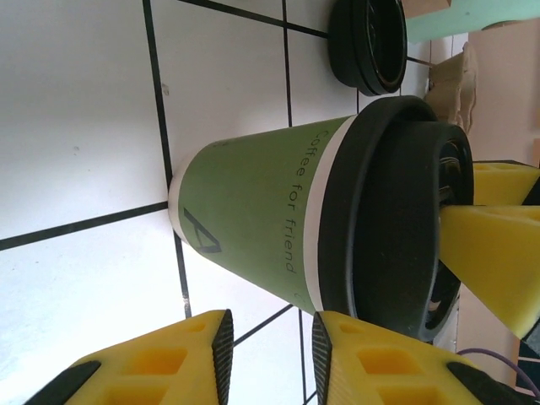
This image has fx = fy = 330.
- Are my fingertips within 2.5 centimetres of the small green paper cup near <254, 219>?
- no
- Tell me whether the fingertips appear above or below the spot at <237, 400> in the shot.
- above
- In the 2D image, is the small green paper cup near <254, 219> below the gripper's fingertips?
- no
